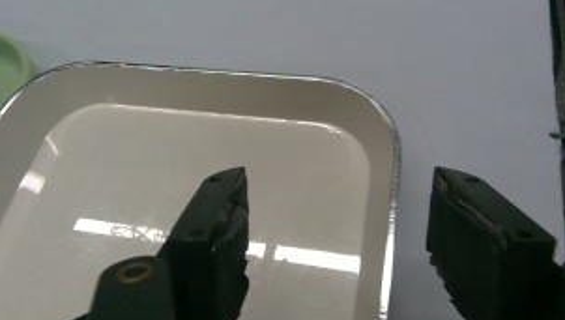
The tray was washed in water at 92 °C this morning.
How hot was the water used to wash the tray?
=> 92 °C
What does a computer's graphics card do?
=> It processes and produces the images that are shown on the screen.
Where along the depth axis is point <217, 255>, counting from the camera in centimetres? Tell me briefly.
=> 7.0 cm.
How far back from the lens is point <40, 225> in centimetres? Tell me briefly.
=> 15.5 cm or so.
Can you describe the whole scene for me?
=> A shallow tray with rounded corners and a shiny rim sits on a pale, plain surface, with bright reflections on its base. Two dark gripper fingers reach in from the bottom of the view, one over the tray and one to the right of it. Part of a green object shows at the left edge.
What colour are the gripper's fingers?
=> The gripper's fingers are black.
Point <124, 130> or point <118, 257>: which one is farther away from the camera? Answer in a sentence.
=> Point <124, 130> is more distant.
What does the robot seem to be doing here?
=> It seems to be lining up its open gripper with the side of the tray, perhaps to grasp it.
